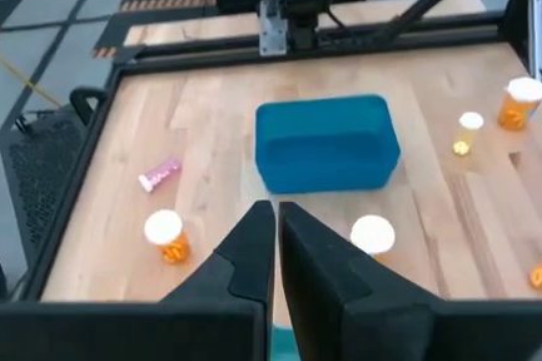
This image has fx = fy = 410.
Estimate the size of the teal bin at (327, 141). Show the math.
Real size ≈ 18.4 cm
Edges: (256, 148), (397, 140)
Size in pixels = sqrt((397 - 256)^2 + (148 - 140)^2) = 141 px
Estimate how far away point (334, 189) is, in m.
0.556
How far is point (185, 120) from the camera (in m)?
0.698
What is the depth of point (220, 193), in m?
0.586
